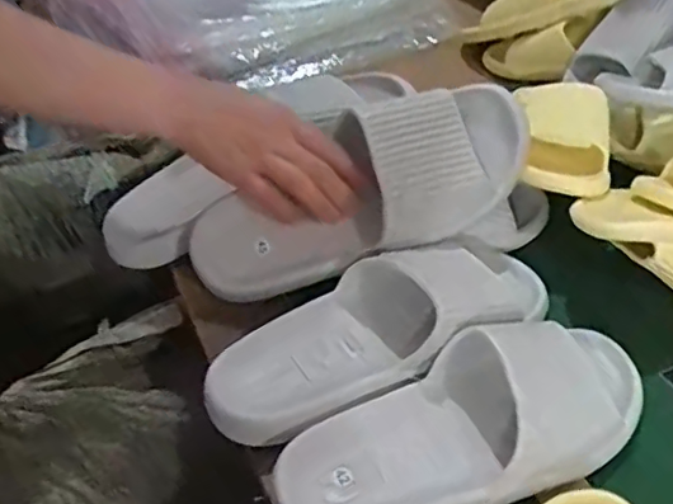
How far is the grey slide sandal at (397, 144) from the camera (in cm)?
57.3
